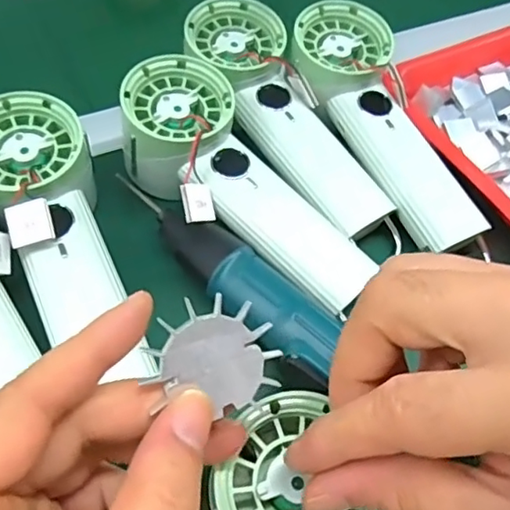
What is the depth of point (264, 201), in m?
0.302
